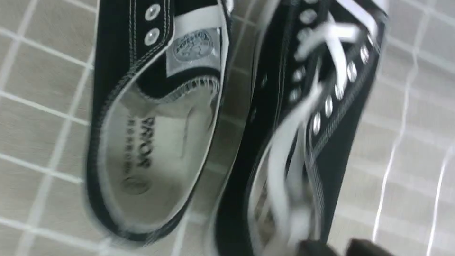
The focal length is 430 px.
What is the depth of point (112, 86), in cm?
24.4
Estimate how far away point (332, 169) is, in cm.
25.9
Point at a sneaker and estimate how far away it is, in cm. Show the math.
Position in the image: (322, 28)
Opposite edges: (246, 122), (351, 146)
Apparent size = sqrt((351 - 246)^2 + (146 - 122)^2) = 108 px
True size ≈ 6.6 cm
Distance = focal length * true size / apparent size = 430 * 6.6 / 108 = 26.3 cm
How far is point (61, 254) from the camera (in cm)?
28.0
